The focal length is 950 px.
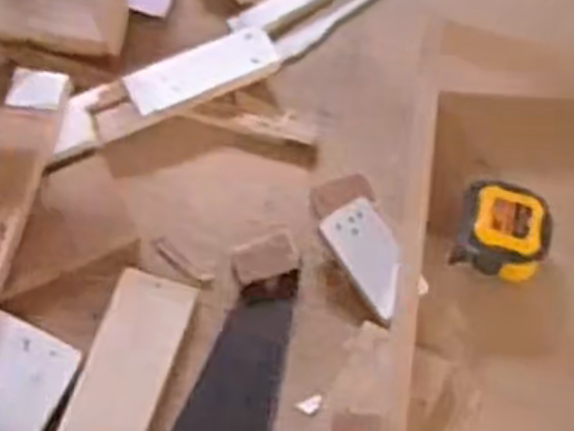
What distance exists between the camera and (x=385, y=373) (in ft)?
2.489

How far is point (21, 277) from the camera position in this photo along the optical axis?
30.71 inches

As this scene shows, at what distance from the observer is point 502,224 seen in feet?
2.625

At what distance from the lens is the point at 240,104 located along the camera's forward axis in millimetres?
897

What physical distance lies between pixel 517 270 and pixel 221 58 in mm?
325

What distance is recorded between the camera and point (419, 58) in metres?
0.904

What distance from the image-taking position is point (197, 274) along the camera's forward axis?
81.4 cm

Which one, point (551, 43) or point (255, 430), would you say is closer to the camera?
point (255, 430)

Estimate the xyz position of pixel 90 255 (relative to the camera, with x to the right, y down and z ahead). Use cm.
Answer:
(-16.5, 3.4, 80.4)

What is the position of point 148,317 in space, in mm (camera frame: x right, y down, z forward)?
(-114, 85, 788)

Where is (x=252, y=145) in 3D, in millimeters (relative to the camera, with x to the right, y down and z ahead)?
(-32, -63, 868)

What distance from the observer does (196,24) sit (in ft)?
3.055

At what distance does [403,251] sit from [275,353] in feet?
0.450

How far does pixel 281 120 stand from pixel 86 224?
204mm

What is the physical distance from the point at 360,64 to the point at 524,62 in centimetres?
15.4

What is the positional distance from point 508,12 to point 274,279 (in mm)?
357

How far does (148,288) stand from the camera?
0.801 metres

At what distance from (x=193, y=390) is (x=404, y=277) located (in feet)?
0.649

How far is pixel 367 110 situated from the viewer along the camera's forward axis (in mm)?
886

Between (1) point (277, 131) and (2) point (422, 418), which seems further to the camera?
(1) point (277, 131)
